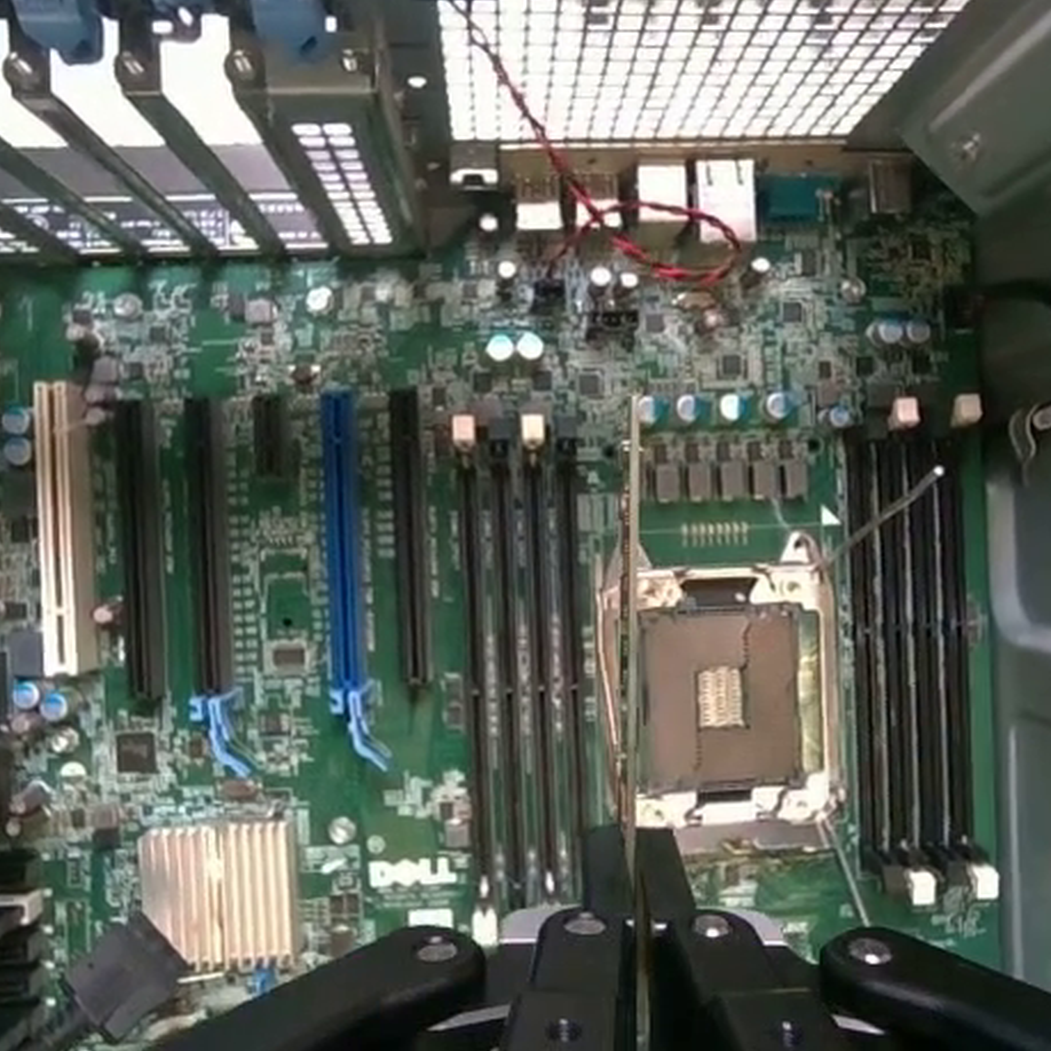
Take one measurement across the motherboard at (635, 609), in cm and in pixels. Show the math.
True size ≈ 31.0 cm
Edge pixels: (8, 666), (982, 579)
Size in the image = √((982 - 8)² + (666 - 579)²) = 978 px
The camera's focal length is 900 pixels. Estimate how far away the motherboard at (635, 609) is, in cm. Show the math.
Depth = focal length × true size / size in the image = 900 × 31.0 / 978 = 28.5 cm
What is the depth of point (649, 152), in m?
0.26
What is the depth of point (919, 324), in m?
0.29
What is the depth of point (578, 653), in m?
0.29
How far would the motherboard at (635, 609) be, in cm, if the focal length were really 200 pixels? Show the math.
Depth = focal length × true size / size in the image = 200 × 31.0 / 978 = 6.3 cm
